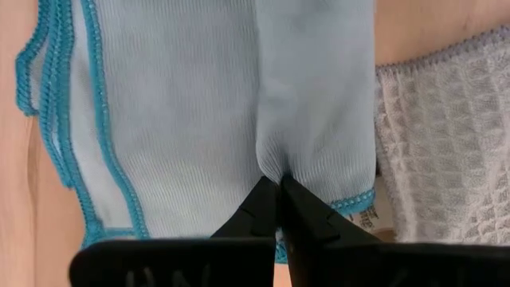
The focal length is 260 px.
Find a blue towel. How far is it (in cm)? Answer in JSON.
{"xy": [200, 104], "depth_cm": 11.0}
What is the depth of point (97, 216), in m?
0.121
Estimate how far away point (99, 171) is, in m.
0.116
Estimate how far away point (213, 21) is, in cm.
10.5
